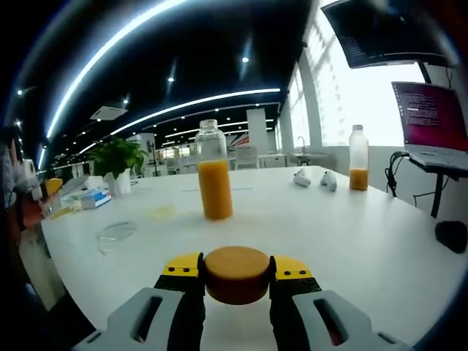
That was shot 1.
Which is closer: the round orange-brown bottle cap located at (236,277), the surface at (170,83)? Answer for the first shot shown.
round orange-brown bottle cap located at (236,277)
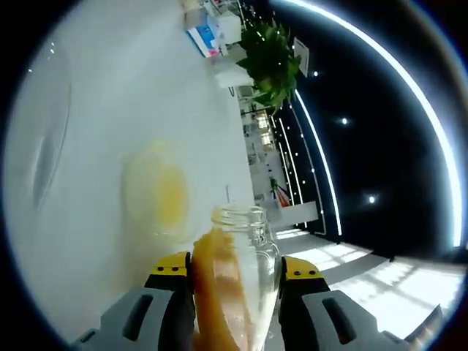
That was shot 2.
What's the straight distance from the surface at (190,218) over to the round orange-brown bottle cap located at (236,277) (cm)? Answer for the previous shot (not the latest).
29
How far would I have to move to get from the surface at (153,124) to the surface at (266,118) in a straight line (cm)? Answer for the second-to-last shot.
402
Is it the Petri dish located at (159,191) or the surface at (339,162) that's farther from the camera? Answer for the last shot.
surface at (339,162)
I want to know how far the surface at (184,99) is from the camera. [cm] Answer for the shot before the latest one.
381
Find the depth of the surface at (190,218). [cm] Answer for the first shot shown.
34
